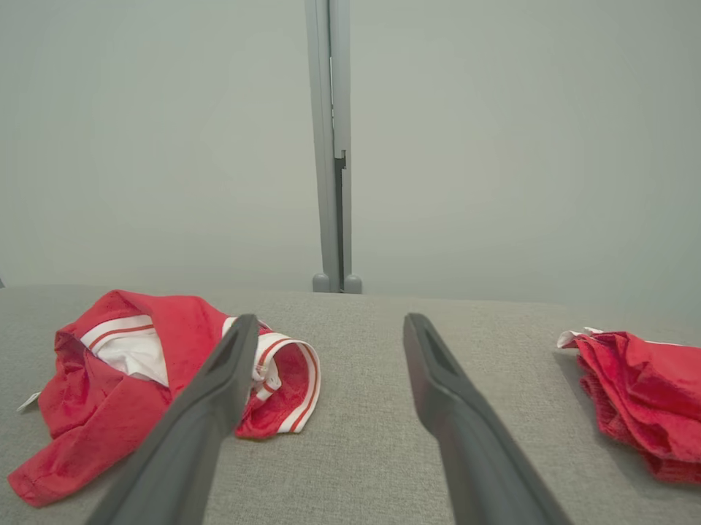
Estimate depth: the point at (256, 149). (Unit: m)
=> about 0.719 m
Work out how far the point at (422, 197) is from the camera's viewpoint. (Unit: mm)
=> about 718 mm
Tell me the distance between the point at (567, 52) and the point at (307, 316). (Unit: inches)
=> about 22.6 in
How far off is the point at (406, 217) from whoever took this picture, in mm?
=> about 740 mm
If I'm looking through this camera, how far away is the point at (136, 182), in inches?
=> about 30.6 in
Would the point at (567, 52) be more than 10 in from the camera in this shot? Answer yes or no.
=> yes
